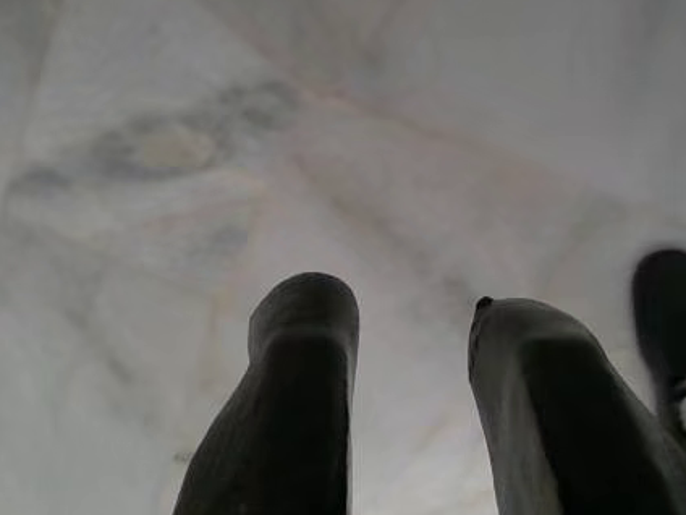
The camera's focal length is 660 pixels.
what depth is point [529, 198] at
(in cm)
Approx. 64 centimeters.
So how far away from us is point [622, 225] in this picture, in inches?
Approx. 24 inches.
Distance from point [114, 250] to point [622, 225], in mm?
Approx. 556 millimeters.
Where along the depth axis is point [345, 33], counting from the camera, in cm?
Approx. 68 centimeters.
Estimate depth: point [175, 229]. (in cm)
Approx. 75 centimeters.
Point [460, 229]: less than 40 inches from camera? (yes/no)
Yes.
